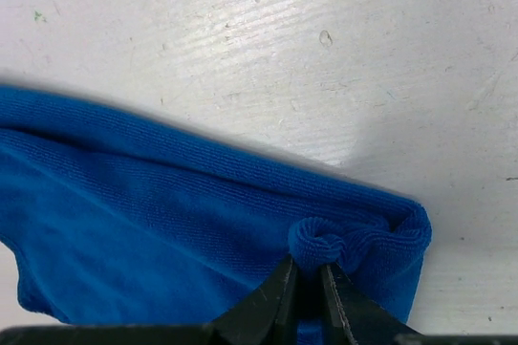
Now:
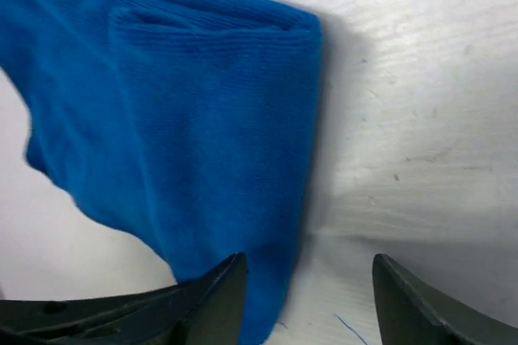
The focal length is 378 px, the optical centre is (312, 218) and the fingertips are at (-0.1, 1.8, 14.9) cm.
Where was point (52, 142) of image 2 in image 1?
[61, 287]
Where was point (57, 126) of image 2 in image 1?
[68, 272]
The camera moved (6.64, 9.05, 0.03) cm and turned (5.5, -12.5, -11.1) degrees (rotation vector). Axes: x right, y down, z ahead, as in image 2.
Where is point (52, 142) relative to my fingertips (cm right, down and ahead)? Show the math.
Match in image 1: (61, 287)
Lens distortion: small
Without the rotation = (61, 287) rotated by (-5.5, 12.5, 11.1) degrees = (152, 277)
Shift in y = 277 - 142 = 135 px
Pixels from centre = 277 - 218 = 59 px
Depth = (focal length * move down - pixels from centre * move ahead) / shift = (378 * 9.05 - 59 * 0.03) / 135 = (3420.9 - 1.77) / 135 = 3419.13 / 135 = 25.3 cm
Right of the camera ≈ -17.7 cm
Down from the camera ≈ -5.1 cm
From the fingertips = (right, down, depth) - fingertips = (-17.7, -5.1, 25.3) - (-0.1, 1.8, 14.9) = (-17.6, -6.9, 10.4) cm
Would the fingertips close on that exact spot? no
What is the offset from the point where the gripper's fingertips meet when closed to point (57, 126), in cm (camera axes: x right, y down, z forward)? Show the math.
Match in image 1: (68, 272)
Lens distortion: small
Without the rotation = (68, 272) rotated by (-5.5, 12.5, 11.1) degrees = (161, 265)
Shift in y = 265 - 126 = 139 px
Pixels from centre = 265 - 218 = 47 px
Depth = (focal length * move down - pixels from centre * move ahead) / shift = (378 * 9.05 - 47 * 0.03) / 139 = (3420.9 - 1.41) / 139 = 3419.49 / 139 = 24.6 cm
Right of the camera ≈ -16.9 cm
Down from the camera ≈ -6.1 cm
From the fingertips = (right, down, depth) - fingertips = (-16.9, -6.1, 24.6) - (-0.1, 1.8, 14.9) = (-16.8, -7.9, 9.7) cm
Would the fingertips close on that exact spot? no
